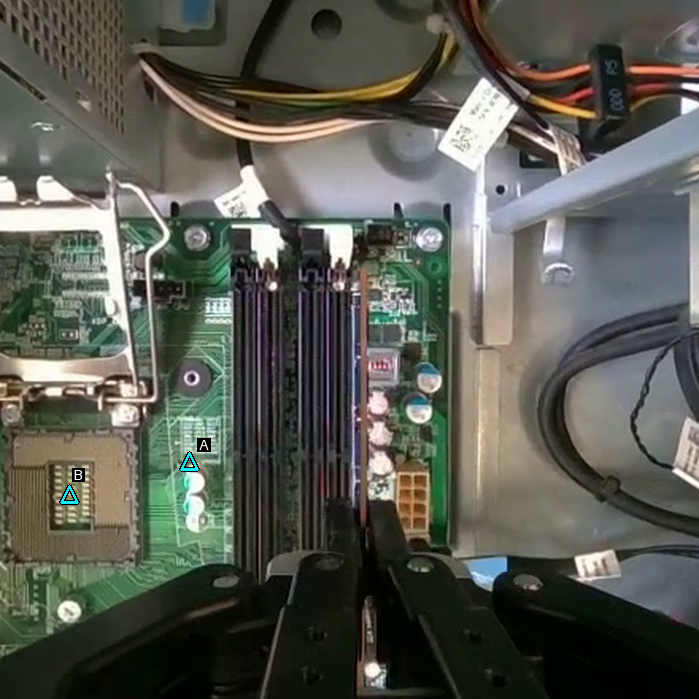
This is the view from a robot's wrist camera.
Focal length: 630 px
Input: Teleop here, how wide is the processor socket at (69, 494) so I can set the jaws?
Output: 1.6 inches
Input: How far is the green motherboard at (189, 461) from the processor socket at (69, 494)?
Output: 1.5 inches
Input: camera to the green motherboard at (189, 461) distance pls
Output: 7.8 inches
